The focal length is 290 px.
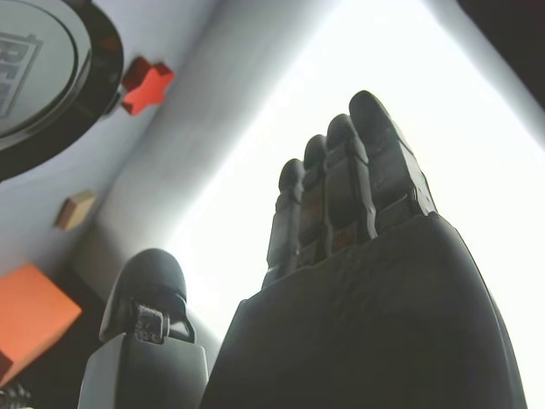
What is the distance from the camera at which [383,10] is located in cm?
28.7

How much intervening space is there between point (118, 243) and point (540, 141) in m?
0.60

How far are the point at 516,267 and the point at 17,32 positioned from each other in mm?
518

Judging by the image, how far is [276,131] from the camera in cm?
36.8

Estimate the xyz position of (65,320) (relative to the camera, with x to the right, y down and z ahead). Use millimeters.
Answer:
(-288, 163, 414)

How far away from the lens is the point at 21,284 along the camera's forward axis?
0.41 meters

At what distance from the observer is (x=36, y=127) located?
0.24 m

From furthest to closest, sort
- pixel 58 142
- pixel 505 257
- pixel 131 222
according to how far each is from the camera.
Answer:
pixel 131 222 > pixel 505 257 > pixel 58 142

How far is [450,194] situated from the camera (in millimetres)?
336

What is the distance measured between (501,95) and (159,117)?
0.40 meters

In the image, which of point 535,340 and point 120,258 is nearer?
point 535,340

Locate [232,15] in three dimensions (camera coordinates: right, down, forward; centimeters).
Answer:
(-4.3, -20.4, 32.6)

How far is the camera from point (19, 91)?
0.689 feet

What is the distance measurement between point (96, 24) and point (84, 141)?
0.15m

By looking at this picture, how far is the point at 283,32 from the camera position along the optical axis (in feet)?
1.05

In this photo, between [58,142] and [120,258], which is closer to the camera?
[58,142]

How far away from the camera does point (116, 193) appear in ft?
1.51

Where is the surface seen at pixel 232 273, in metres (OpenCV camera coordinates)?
(-0.066, 0.113, 0.474)

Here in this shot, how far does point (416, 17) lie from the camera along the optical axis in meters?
0.28

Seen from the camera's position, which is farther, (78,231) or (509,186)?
(78,231)

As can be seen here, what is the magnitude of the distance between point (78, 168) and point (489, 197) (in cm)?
47.6

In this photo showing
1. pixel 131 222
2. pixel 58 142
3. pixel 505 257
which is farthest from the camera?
pixel 131 222

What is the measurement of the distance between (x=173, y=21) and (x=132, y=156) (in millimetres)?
206
